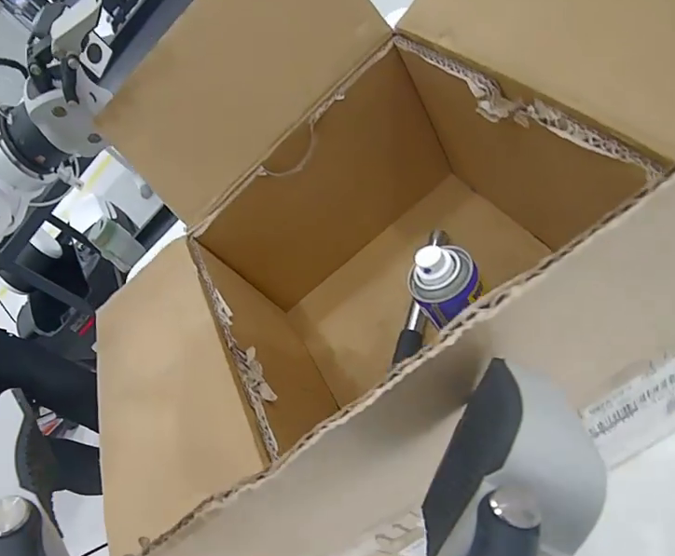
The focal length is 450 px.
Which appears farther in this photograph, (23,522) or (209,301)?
(209,301)

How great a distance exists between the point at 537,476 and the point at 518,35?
0.962 ft

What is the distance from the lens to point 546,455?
3.08 inches

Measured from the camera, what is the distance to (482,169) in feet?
1.35

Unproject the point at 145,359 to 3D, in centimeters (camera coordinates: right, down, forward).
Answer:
(-15.2, 6.6, 33.4)

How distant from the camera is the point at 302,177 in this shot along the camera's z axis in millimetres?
419

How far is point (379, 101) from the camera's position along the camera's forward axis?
0.40 m

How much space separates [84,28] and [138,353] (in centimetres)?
24.8

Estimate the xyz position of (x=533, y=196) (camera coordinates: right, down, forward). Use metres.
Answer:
(0.142, -0.056, 0.365)

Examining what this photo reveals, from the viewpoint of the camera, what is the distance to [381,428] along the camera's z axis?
0.13m

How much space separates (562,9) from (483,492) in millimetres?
298

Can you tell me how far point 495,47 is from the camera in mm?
310

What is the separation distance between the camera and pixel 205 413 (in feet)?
0.91

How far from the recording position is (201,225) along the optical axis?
40.7 cm

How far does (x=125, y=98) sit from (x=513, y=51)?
0.29 meters

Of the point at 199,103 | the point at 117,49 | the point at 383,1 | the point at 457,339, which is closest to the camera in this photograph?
the point at 457,339

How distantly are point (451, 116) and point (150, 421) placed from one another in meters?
0.33

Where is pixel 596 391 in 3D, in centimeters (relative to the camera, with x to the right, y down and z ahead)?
(10.4, 4.8, 19.3)

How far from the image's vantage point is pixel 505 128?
326 mm

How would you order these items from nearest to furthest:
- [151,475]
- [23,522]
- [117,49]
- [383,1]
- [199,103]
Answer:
[23,522], [151,475], [199,103], [117,49], [383,1]

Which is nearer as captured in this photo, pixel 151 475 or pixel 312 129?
pixel 151 475

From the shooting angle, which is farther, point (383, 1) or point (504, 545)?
point (383, 1)

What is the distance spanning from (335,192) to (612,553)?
0.35 metres
